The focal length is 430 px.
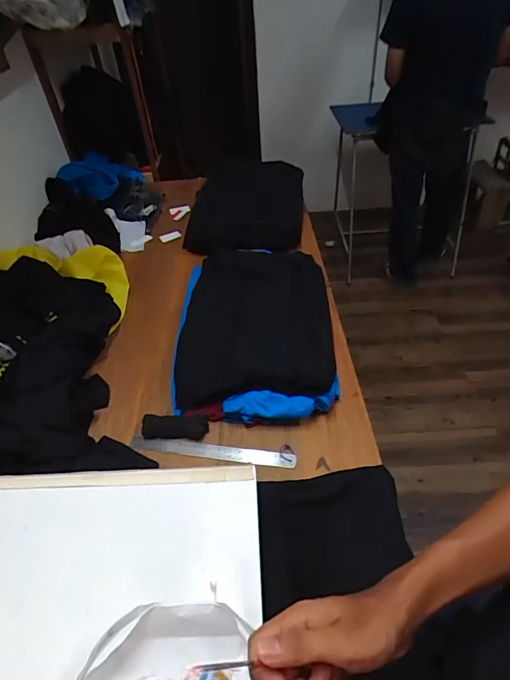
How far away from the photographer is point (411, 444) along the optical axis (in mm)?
1705

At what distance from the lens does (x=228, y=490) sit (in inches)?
23.18

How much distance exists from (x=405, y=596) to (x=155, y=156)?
5.595 feet

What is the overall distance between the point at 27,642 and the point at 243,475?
307 mm

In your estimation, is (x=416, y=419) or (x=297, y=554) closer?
(x=297, y=554)

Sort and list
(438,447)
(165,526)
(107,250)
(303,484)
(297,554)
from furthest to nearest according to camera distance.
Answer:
(438,447)
(107,250)
(303,484)
(297,554)
(165,526)

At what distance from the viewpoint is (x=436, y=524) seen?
57.83 inches

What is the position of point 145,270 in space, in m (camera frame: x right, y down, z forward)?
(-0.308, -0.194, 1.195)

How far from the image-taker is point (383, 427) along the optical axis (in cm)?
176.2

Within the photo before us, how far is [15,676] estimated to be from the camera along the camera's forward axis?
17.76 inches

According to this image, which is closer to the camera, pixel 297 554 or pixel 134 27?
pixel 297 554

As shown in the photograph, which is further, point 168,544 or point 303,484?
point 303,484

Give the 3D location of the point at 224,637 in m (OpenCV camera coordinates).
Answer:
(-0.032, 0.317, 0.454)

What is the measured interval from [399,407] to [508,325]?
3.036 ft

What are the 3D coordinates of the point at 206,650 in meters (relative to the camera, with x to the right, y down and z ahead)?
(-0.051, 0.327, 0.448)

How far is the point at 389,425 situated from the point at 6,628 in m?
1.54

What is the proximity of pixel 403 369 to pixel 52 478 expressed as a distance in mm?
1709

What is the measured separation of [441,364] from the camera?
2.02m

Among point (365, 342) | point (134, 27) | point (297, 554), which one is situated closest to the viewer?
point (297, 554)

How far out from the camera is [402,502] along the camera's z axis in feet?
4.99

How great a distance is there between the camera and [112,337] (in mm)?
1061

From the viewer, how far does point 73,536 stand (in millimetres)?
545

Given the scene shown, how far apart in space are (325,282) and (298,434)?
0.48 m
